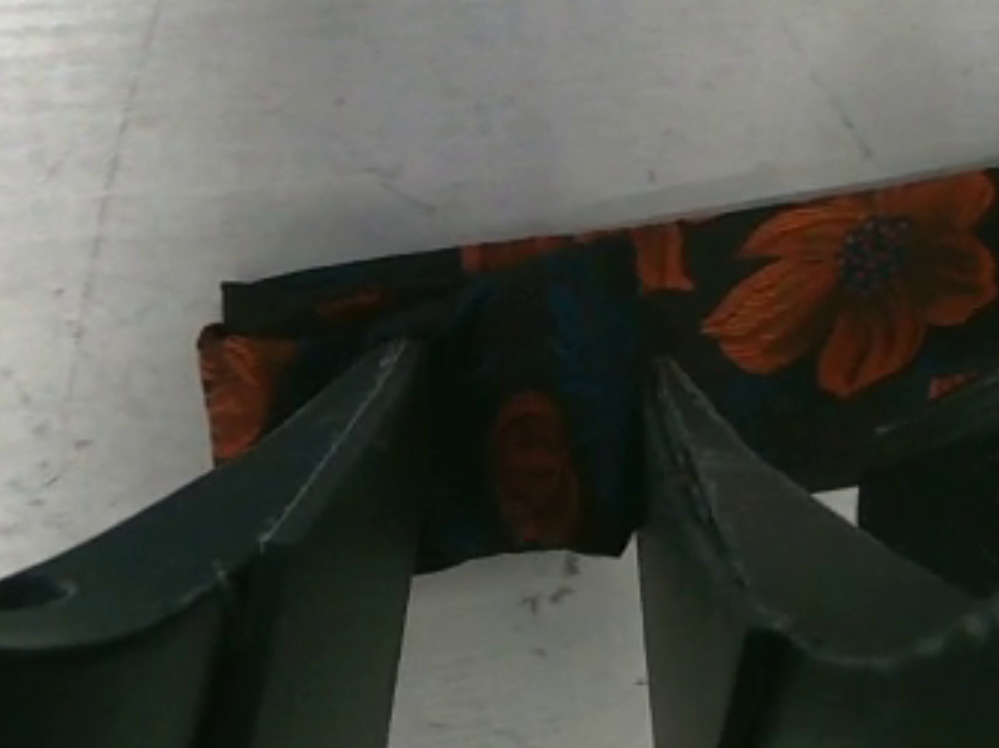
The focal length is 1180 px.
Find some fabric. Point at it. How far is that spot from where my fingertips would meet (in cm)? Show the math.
Where the fingertips would meet: pixel (525, 379), depth ≈ 14.9 cm
Fabric: pixel (832, 312), depth ≈ 16.8 cm
Forward = object depth − fingertip depth = 16.8 − 14.9 = 1.9 cm
Right of the fingertips ≈ 4.3 cm
Down from the fingertips ≈ -0.7 cm
Distance = √(forward² + right² + down²) = √(1.9² + 4.3² + (-0.7)²) = 4.8 cm
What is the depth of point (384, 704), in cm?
13.2
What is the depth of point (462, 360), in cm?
15.5
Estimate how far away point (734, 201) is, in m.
0.172
